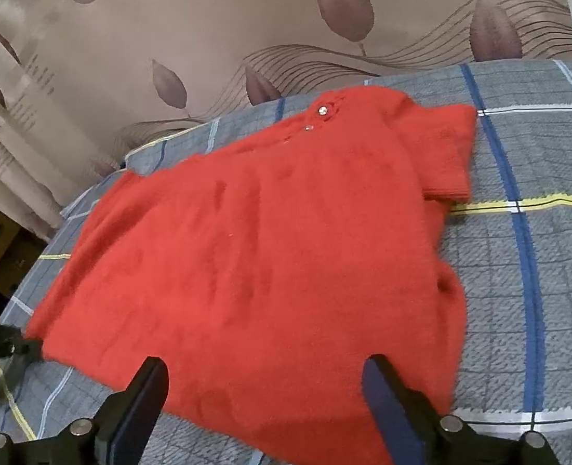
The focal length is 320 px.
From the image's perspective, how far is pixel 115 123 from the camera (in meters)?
0.499

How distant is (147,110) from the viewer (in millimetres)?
468

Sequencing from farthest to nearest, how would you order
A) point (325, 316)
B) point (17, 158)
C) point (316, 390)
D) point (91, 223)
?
point (17, 158) → point (91, 223) → point (325, 316) → point (316, 390)

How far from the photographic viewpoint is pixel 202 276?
0.627 ft

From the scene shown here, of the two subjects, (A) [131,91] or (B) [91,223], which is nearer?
(B) [91,223]

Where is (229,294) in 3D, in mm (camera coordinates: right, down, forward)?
(-31, 33, 170)

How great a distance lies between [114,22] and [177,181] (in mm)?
298

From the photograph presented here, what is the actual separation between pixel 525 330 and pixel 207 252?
18.0 centimetres

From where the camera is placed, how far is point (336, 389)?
0.113 metres

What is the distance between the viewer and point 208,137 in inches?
16.06

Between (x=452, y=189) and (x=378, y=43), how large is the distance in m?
0.217

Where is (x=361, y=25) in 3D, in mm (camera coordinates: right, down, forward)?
(78, -211, 269)

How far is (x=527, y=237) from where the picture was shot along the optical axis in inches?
5.05

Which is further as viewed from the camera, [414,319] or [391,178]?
[391,178]

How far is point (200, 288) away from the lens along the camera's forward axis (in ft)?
0.611

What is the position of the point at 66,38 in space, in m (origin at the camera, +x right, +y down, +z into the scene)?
(-0.332, -0.325, 0.351)

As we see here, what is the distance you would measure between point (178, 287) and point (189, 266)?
0.015 meters

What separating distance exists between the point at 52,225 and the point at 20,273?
1.182 ft

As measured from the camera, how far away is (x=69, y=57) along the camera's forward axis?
1.245 feet

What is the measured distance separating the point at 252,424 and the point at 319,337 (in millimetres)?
48

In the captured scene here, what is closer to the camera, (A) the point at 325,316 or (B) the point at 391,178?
(A) the point at 325,316

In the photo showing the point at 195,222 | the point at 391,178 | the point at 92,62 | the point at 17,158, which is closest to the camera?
the point at 391,178

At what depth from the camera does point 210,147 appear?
394 mm
